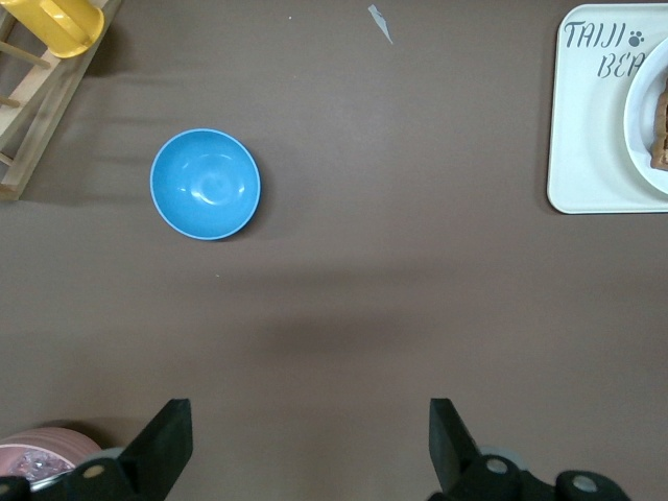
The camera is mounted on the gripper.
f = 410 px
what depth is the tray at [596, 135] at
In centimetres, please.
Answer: 54.0 cm
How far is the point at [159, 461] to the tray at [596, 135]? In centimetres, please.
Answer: 62.3 cm
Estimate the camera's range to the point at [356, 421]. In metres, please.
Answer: 0.604 m
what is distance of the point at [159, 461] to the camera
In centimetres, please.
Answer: 12.3 cm
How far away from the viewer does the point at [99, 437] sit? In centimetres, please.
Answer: 60.0 cm
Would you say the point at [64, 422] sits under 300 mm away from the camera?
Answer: no
